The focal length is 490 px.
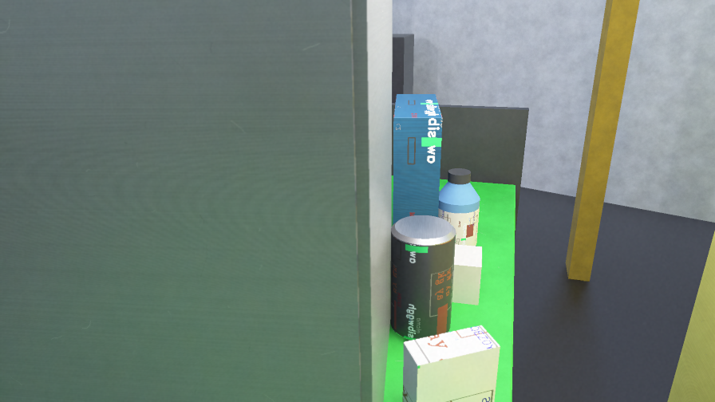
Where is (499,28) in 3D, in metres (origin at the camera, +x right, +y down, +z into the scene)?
(0.769, -0.933, 2.660)

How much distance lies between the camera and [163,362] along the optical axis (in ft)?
1.02

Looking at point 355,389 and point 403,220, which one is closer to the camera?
point 355,389

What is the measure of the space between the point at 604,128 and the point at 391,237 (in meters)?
1.46

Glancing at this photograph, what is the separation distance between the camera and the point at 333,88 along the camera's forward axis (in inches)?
9.20

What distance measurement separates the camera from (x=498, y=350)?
0.39 meters

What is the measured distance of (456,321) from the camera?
0.56 metres

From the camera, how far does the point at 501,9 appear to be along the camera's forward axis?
2624 mm

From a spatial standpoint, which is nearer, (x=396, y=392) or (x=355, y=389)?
(x=355, y=389)

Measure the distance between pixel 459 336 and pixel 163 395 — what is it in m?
0.23

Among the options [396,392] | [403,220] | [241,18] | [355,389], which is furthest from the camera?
[403,220]

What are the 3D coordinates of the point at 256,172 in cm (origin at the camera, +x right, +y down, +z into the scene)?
(-5.2, -1.5, 25.4)

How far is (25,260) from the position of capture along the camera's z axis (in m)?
0.29

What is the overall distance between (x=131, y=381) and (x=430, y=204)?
0.41 m

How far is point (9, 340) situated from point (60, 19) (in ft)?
0.69

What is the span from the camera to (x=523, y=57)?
263.8cm

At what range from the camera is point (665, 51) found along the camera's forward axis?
2269 mm

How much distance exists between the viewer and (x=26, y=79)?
249 millimetres

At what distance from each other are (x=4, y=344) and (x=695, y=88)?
268.7 centimetres

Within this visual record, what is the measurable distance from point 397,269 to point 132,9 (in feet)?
1.14

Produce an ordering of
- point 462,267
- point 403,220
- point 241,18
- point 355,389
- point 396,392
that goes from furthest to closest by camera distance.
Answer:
point 462,267 → point 403,220 → point 396,392 → point 355,389 → point 241,18

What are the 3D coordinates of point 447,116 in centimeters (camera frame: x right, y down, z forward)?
(17.6, -16.7, 96.7)

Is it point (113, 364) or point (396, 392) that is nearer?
point (113, 364)
